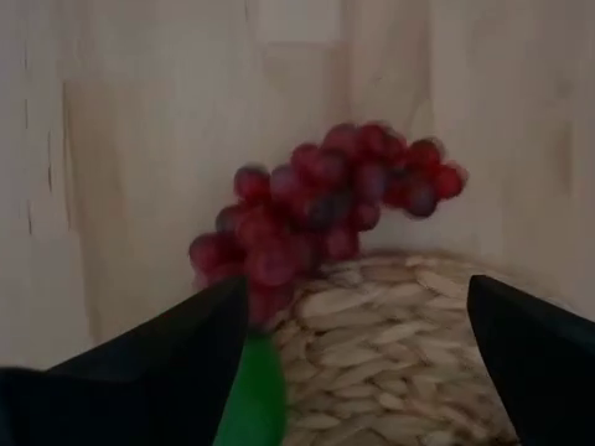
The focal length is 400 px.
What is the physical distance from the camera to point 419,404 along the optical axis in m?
0.222

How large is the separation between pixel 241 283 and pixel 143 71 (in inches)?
5.76

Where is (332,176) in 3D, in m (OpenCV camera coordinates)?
(0.015, -0.020, 0.173)

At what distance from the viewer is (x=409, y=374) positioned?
0.219 m

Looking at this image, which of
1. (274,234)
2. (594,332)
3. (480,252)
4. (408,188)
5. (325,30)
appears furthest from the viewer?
(480,252)

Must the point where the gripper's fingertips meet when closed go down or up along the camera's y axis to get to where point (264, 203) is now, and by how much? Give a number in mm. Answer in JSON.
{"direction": "up", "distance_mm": 28}

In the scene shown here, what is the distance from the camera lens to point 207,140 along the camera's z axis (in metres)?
0.208

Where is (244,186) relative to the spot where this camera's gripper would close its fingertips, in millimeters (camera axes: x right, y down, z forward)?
(-43, -37, 79)

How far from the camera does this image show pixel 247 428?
5.84 inches

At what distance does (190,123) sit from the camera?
0.675 feet

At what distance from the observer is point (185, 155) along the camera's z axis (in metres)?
0.207

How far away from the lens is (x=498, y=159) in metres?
0.230

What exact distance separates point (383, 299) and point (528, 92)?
0.151 meters

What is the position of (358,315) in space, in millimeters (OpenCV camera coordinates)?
(33, 49, 211)

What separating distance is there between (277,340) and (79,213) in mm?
115

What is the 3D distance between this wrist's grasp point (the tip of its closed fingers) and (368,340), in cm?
11.6

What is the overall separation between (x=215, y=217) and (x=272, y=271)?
6.9cm

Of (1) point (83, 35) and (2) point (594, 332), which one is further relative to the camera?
(1) point (83, 35)

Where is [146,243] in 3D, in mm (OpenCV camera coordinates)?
(-75, 10, 208)

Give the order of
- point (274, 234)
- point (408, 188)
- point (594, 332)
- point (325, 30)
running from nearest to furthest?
point (594, 332)
point (274, 234)
point (408, 188)
point (325, 30)

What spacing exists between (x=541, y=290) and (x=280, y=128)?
189 mm

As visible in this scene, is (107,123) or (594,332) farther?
(107,123)

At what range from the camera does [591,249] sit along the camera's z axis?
24.3cm

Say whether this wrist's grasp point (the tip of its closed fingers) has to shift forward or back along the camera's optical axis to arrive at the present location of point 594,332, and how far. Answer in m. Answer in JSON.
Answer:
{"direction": "back", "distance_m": 0.040}

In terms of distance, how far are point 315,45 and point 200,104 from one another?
0.221ft

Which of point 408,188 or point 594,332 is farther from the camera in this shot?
point 408,188

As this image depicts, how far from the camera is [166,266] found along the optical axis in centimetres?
21.0
